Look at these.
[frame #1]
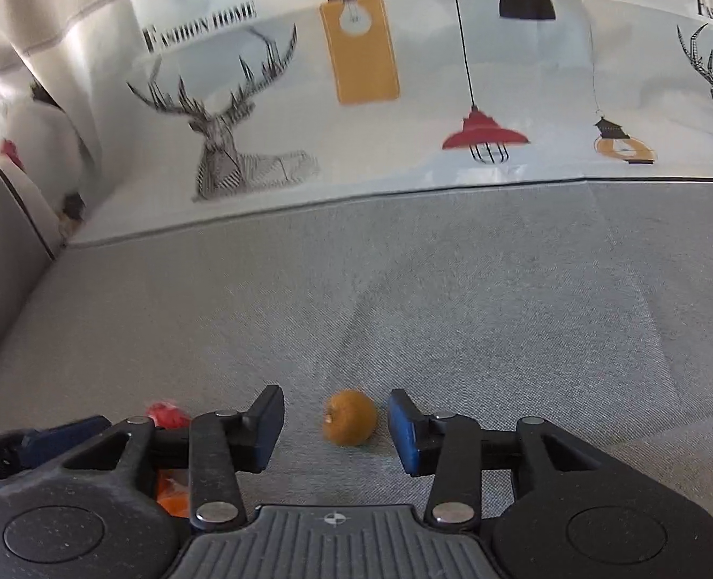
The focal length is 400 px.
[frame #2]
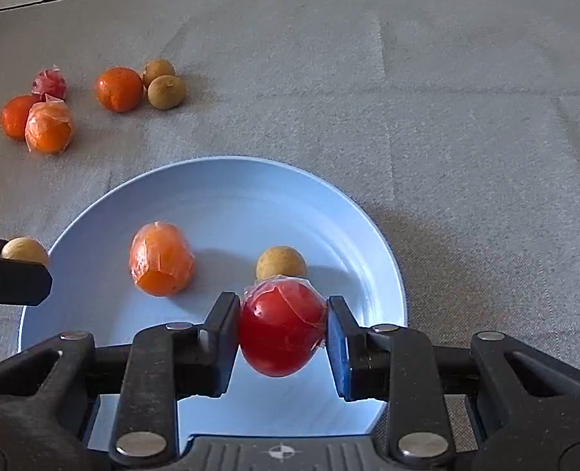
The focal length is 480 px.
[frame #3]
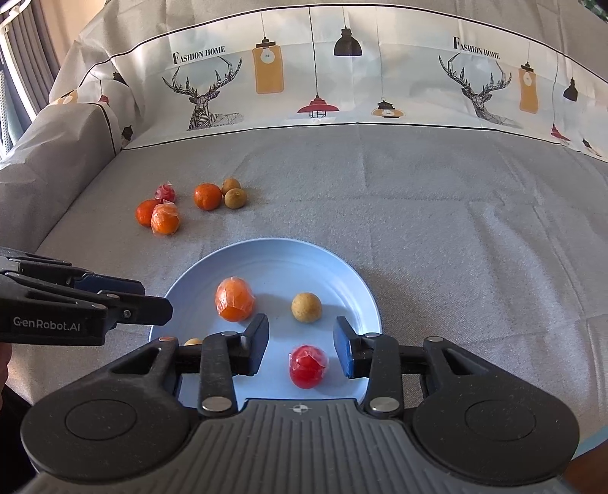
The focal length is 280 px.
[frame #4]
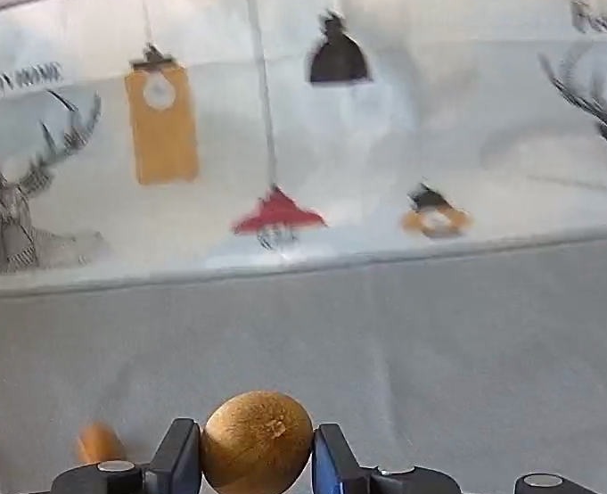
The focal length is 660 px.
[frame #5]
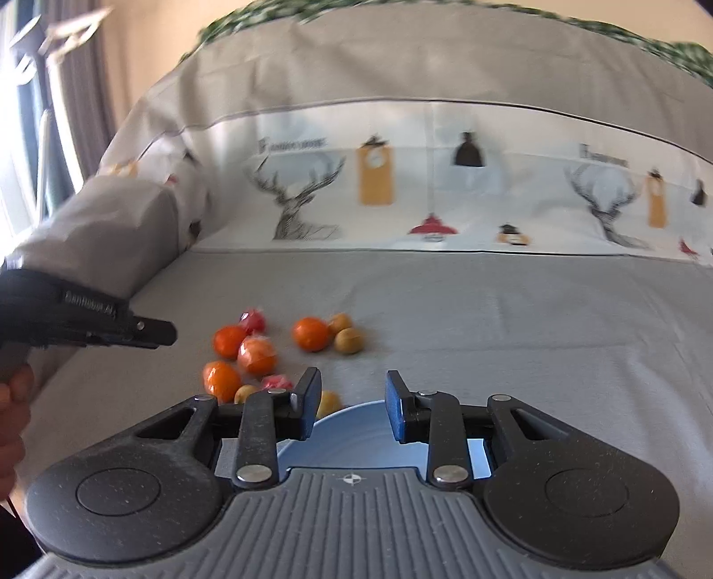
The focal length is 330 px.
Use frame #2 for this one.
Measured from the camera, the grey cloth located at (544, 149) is 296 mm away.
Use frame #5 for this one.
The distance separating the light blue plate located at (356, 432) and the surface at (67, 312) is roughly 220 mm.
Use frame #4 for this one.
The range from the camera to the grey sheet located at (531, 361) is 425 mm.
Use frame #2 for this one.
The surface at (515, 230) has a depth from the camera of 265 mm.
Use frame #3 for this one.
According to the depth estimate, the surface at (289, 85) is 523 mm from the camera.
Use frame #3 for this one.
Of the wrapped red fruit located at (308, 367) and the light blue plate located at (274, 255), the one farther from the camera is the light blue plate.
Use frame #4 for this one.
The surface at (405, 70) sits 596 mm from the camera.
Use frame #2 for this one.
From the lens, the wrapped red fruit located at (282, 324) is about 134 mm away.
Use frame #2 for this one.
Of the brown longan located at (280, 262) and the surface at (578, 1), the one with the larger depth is the surface at (578, 1).
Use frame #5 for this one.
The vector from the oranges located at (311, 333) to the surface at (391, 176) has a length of 356 mm.
